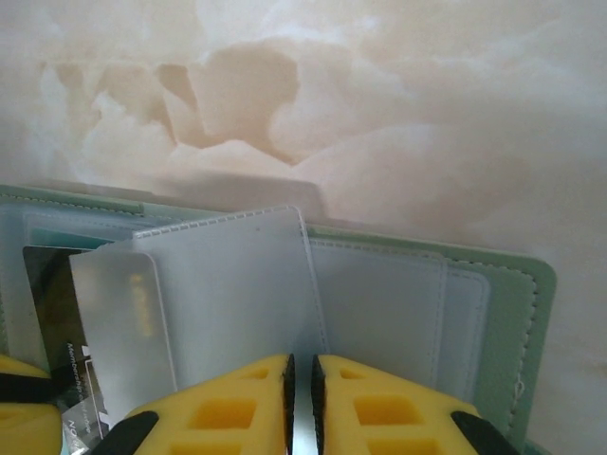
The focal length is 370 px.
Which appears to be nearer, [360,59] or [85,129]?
[360,59]

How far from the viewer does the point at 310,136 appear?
0.295 feet

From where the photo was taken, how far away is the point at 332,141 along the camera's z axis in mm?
88

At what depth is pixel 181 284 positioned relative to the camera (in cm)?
9.1

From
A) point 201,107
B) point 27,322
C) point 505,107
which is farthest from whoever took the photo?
point 27,322

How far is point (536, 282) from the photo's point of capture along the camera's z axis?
0.079m

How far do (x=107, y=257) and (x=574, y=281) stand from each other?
108mm

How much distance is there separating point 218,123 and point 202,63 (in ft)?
0.053

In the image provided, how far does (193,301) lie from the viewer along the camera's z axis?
0.092 meters

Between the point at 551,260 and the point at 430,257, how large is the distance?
0.025 metres

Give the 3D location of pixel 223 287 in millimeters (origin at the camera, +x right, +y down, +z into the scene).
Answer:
(-20, 14, 91)

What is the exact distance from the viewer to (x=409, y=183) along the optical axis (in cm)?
8.4

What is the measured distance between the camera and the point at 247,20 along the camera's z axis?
91 millimetres

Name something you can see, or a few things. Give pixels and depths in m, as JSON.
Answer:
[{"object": "table", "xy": [379, 95], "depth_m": 0.084}]

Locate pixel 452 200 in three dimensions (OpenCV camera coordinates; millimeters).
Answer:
(33, -7, 82)

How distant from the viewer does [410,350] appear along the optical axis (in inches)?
3.45

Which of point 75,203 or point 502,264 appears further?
point 75,203

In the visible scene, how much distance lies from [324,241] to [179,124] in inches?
1.98
